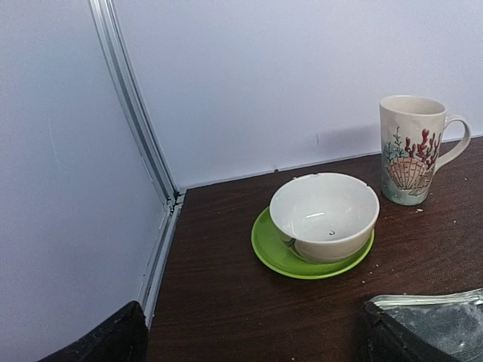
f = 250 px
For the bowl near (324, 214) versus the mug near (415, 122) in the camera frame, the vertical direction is down.
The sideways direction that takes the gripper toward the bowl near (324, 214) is right.
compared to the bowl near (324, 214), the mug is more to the right in this shot.
